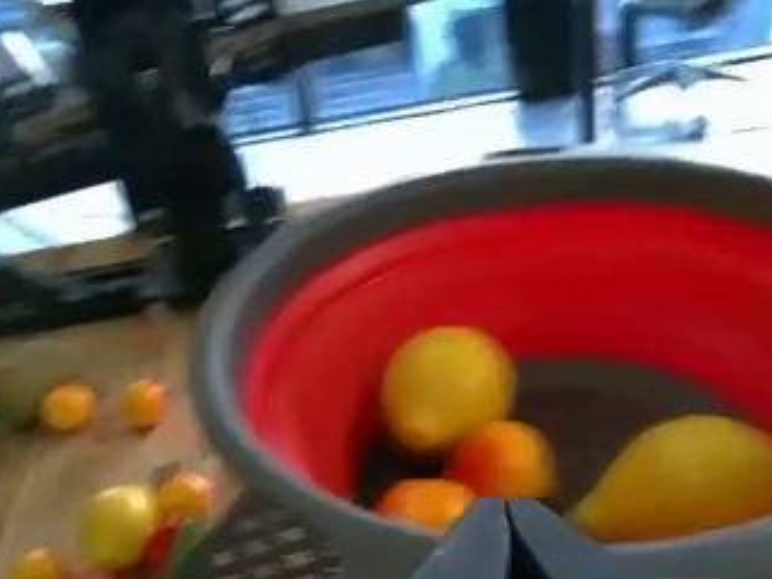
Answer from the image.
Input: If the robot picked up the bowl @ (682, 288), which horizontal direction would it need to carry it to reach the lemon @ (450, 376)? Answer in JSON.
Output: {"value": "left"}
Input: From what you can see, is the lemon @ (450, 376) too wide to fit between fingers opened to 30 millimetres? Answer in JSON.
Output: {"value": true}
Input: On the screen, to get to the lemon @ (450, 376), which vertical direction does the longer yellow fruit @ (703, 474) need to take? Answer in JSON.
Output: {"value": "up"}
